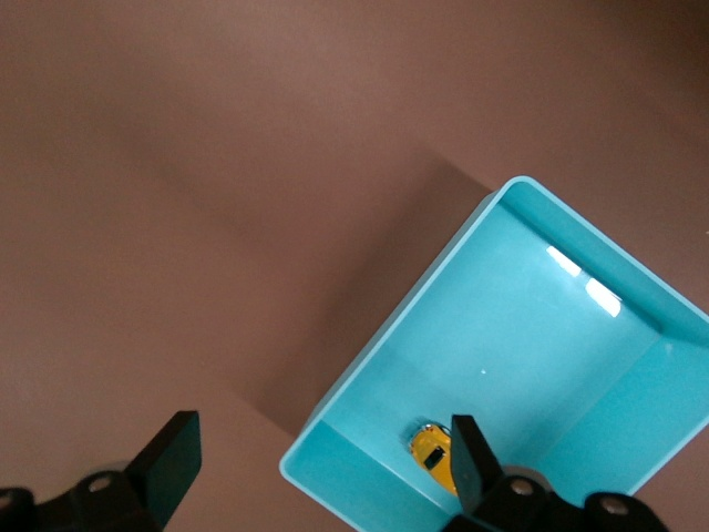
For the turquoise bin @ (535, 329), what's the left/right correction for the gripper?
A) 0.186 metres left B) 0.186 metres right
B)
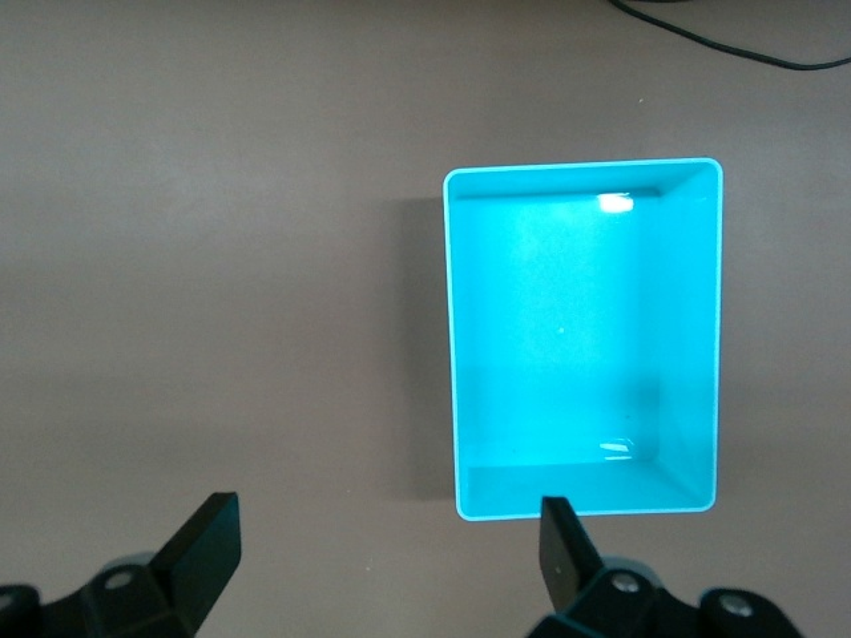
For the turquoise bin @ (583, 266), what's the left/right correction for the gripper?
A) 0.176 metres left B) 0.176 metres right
B)
